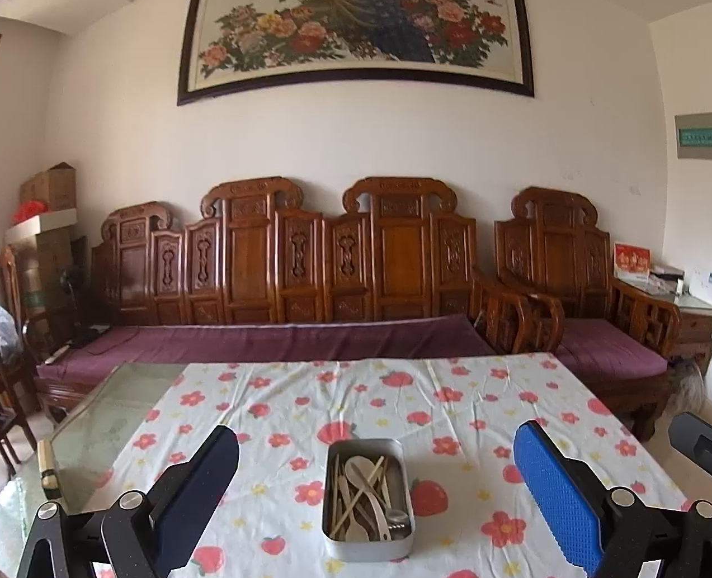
The Euclidean distance from the point at <371, 113> to the grey metal tin at pixel <368, 548> measures 163 cm.
The distance between the camera and the grey metal tin at pixel <368, 548> comes out to 34 cm.
The range from the camera to the point at <472, 519> is 40 cm.
Of the point at <644, 412> and the point at <371, 113>, the shallower in depth is the point at <644, 412>.
Seen from the camera, the point at <388, 431> lies at a depth of 63 cm.
The distance between the camera and the point at <151, 256> comes out to 159 cm.
The z-distance from the camera to the point at <264, 243> is 157 cm.
